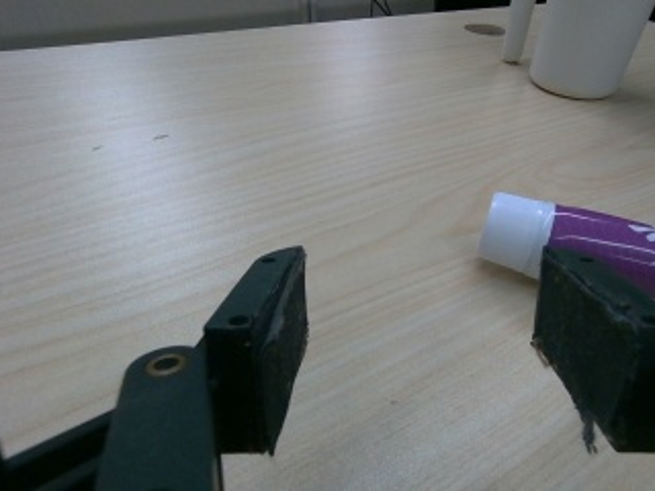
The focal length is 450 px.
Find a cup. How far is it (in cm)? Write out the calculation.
Location: (590, 46)
Edge pixels: (541, 29), (632, 54)
Apparent span = sqrt((632 - 541)**2 + (54 - 29)**2) = 94 px
True span ~ 6.8 cm
Distance = focal length * true span / apparent span = 450 * 6.8 / 94 = 32.6 cm
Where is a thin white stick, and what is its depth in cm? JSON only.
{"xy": [520, 31], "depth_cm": 37.8}
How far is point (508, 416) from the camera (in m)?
0.135
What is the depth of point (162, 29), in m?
1.351
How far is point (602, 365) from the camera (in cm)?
7.6
